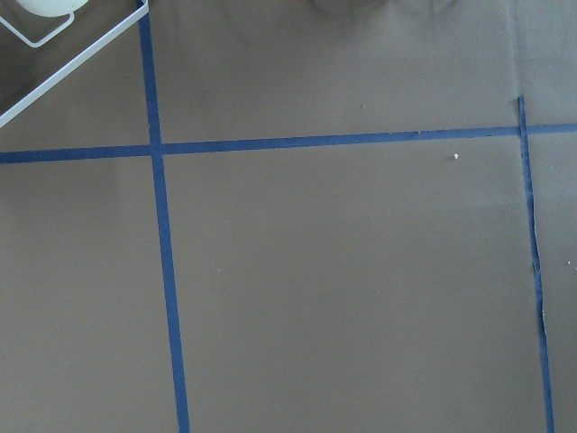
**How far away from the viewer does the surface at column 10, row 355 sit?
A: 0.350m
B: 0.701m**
A

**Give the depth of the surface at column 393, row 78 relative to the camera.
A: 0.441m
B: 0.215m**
A

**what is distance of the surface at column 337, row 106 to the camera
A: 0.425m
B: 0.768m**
A

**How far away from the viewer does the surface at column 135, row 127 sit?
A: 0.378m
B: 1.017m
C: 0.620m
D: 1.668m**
A

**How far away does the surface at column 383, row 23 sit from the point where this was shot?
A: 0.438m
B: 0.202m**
A

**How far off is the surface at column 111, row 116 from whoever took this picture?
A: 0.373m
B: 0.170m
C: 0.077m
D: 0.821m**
A

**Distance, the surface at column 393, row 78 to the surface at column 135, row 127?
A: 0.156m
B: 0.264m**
B

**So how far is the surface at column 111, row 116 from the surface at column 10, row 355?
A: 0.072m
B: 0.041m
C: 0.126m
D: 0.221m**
D

